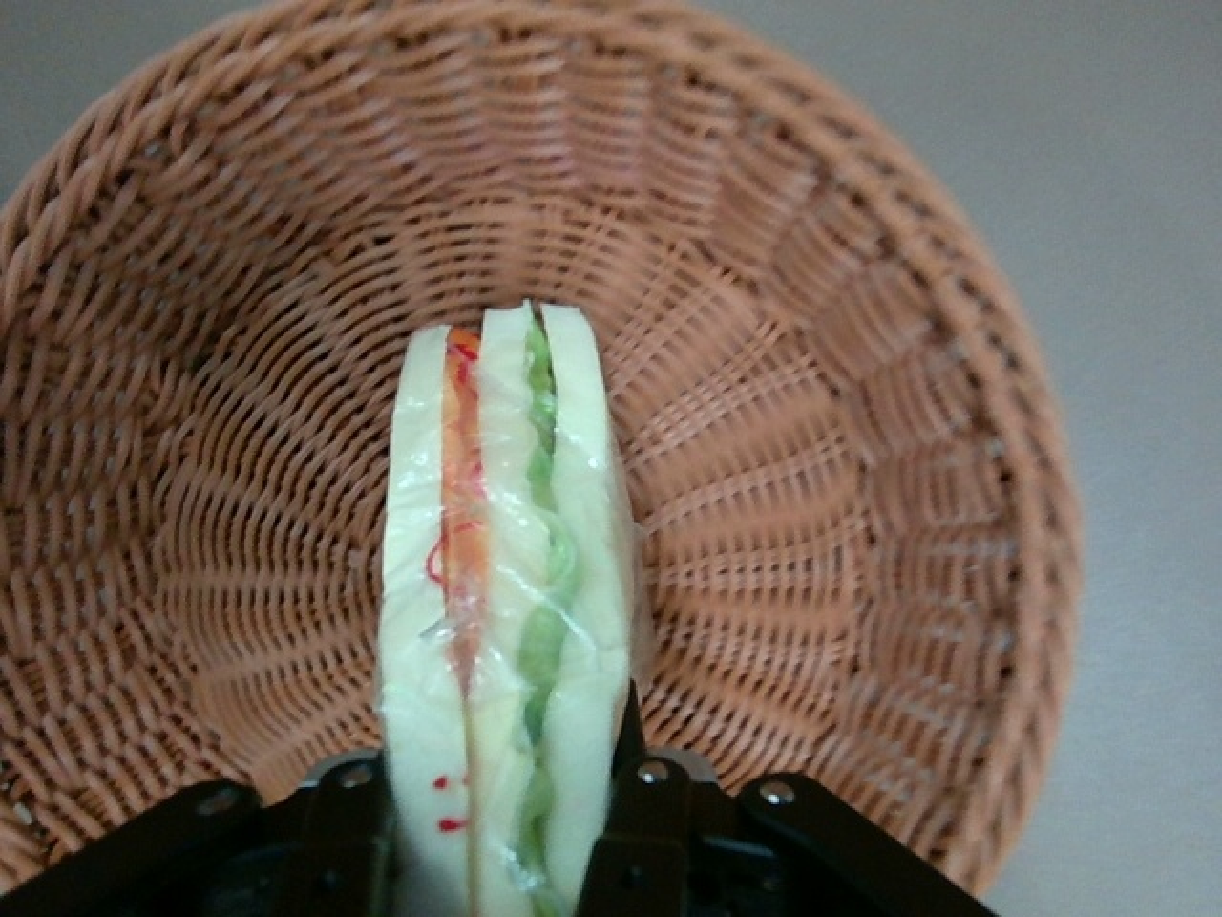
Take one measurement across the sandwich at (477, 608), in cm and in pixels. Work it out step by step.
Physical size ~ 4.3 cm
Endpoints: (382, 604), (630, 617)
Apparent size = sqrt((630 - 382)**2 + (617 - 604)**2) = 248 px
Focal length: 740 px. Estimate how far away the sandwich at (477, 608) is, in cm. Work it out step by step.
Depth = focal length * physical size / apparent size = 740 * 4.3 / 248 = 12.8 cm
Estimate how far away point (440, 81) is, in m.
0.18
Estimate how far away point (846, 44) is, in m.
0.21
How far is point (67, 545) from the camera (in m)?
0.21
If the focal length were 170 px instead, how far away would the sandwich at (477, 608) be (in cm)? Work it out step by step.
Depth = focal length * physical size / apparent size = 170 * 4.3 / 248 = 2.9 cm
